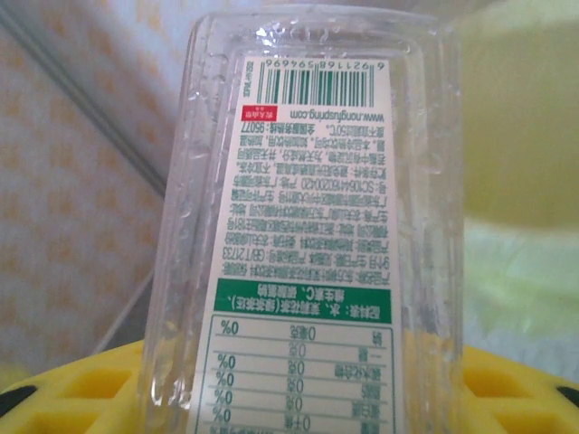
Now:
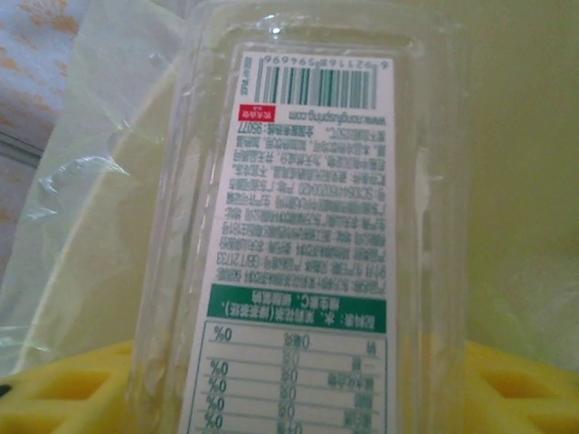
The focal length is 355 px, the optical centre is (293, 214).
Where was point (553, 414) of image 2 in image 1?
on the gripper
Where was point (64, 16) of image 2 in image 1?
hidden
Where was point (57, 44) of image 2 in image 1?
hidden
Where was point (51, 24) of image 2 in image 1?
hidden
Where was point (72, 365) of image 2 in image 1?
on the gripper
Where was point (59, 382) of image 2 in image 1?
on the gripper
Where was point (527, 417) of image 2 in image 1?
on the gripper
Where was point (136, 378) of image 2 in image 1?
on the gripper
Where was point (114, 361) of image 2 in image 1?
on the gripper
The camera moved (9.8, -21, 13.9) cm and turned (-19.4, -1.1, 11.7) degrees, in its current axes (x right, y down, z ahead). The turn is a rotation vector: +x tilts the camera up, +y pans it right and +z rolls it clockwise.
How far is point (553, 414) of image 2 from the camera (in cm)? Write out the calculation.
Match in image 1: it moves with the camera, so can't triangulate
Estimated depth ≈ 5.7 cm
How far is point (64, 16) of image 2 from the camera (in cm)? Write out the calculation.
Match in image 1: hidden, so can't triangulate
Estimated depth ≈ 29.5 cm
